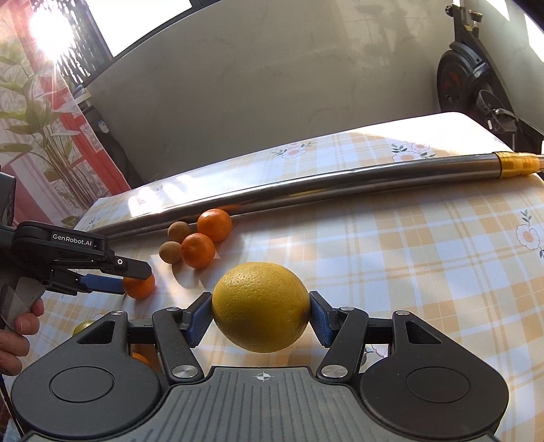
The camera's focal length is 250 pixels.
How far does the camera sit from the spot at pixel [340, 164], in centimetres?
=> 32.9
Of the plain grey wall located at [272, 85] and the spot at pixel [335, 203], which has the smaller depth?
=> spot at pixel [335, 203]
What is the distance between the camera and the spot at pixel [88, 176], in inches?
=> 36.2
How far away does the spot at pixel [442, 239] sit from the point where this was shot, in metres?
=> 0.187
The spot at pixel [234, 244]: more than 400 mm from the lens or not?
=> nope
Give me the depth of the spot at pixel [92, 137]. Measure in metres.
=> 0.917
